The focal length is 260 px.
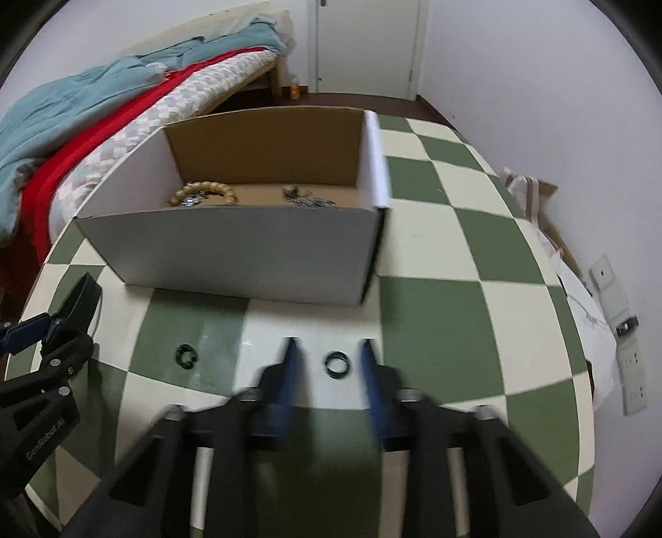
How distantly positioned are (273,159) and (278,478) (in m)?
0.206

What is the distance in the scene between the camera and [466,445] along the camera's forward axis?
0.180 feet

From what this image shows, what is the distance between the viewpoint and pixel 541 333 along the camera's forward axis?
0.413 feet

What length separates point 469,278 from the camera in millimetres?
150

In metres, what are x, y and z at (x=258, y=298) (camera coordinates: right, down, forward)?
(-0.039, 0.009, 0.137)

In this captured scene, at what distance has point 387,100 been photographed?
1.610 m

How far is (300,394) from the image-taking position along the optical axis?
11.1cm

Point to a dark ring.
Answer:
(336, 364)

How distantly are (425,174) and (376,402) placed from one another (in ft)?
0.704

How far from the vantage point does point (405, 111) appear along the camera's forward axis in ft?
4.841

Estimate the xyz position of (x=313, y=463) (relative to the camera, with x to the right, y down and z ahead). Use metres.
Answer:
(-0.007, 0.081, 0.092)

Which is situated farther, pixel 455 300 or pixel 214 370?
pixel 455 300

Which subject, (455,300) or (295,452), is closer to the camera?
(295,452)

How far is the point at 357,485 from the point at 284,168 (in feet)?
0.694

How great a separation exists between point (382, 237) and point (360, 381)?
6.8cm

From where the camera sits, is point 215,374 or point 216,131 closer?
point 215,374

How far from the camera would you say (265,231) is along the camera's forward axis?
0.094m

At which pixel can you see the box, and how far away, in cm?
(232, 248), 10.3 cm

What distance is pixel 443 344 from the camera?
0.125 metres
